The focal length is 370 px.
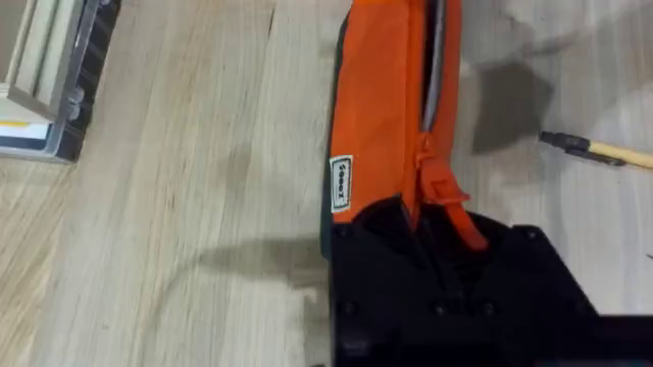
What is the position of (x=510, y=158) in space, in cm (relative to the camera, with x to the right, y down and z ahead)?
(15.1, -2.3, 30.0)

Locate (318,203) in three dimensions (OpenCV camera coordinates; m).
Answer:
(-0.004, 0.013, 0.293)

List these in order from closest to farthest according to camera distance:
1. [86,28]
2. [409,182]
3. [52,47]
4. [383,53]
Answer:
[409,182] < [383,53] < [52,47] < [86,28]

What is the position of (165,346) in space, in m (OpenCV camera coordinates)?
(-0.115, 0.116, 0.271)

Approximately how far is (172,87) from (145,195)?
95 millimetres

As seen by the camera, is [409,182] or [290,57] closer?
[409,182]

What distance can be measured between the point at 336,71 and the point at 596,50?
22.6cm

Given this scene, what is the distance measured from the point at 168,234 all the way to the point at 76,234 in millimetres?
73

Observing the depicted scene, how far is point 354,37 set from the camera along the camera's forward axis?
236 mm

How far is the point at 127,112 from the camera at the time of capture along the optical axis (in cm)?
31.3

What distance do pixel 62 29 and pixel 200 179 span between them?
15.0 cm

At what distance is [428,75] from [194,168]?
19.5cm

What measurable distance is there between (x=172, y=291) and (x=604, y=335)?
0.863 feet

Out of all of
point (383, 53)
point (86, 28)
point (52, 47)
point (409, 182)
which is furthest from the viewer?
point (86, 28)

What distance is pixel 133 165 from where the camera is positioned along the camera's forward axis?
303 mm

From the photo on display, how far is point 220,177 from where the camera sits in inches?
11.78

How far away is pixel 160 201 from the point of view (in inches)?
11.64

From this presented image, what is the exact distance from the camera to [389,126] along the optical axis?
7.95 inches

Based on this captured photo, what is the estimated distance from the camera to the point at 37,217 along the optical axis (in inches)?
11.58

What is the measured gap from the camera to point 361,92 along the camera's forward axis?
0.22 metres

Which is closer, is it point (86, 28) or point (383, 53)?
point (383, 53)

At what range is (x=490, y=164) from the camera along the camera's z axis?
0.30 metres

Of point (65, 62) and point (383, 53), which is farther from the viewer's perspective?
point (65, 62)
